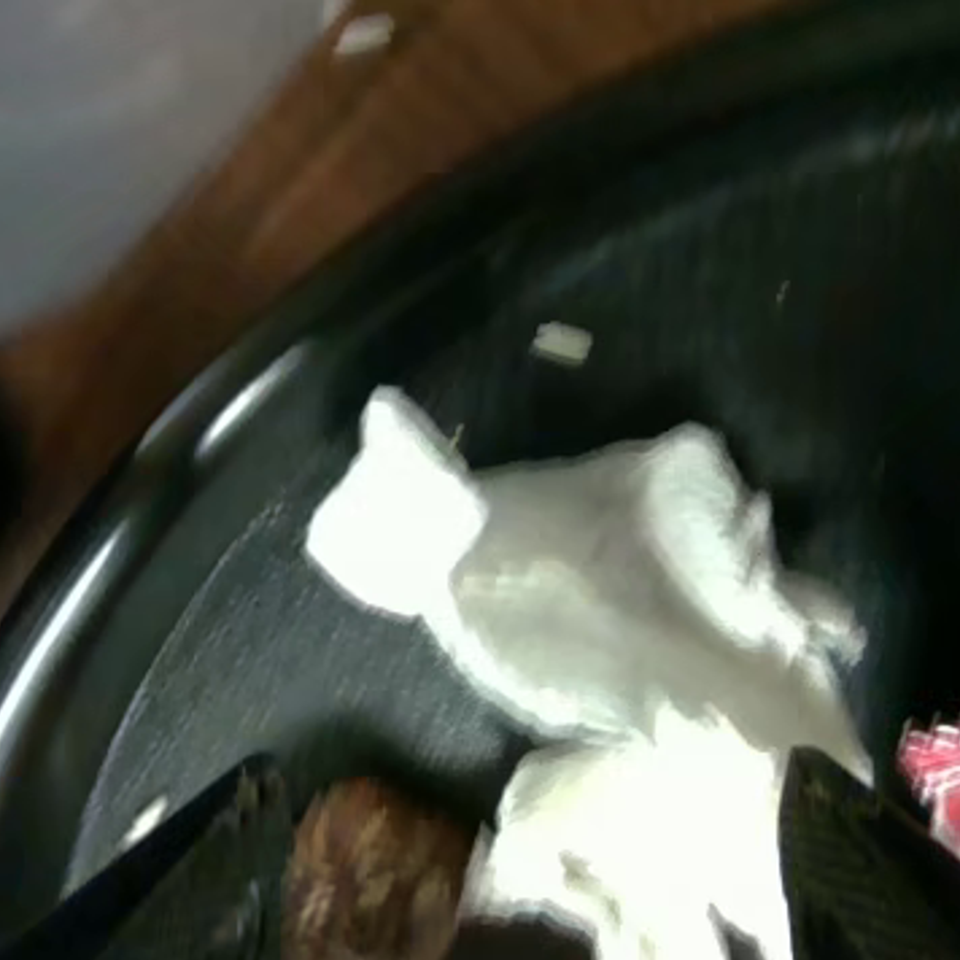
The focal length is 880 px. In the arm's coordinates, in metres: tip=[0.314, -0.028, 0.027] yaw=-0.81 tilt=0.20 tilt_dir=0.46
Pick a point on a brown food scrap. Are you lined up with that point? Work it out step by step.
Brown food scrap: at (373, 850)
Where the gripper would land: (519, 654)
Offset right in the image ≈ -0.021 m
Offset up in the image ≈ -0.025 m
Image right, in the arm's axes = (cos(yaw), sin(yaw)) = (cos(-0.81), sin(-0.81)) = (0.689, -0.724)
Image up, in the arm's axes = (-sin(yaw), cos(yaw)) = (0.724, 0.689)
Move = offset right × image right + offset up × image up = -0.021 × (0.689, -0.724) + (-0.025) × (0.724, 0.689) = (-0.033, -0.002) m
New position = tip + move = (0.314, -0.028) + (-0.033, -0.002) = (0.281, -0.030) m
Length of the move = √((-0.033)² + (-0.002)²) = 0.033 m
Lined up (within 0.02 m)? 0.033 ≥ 0.02, so no
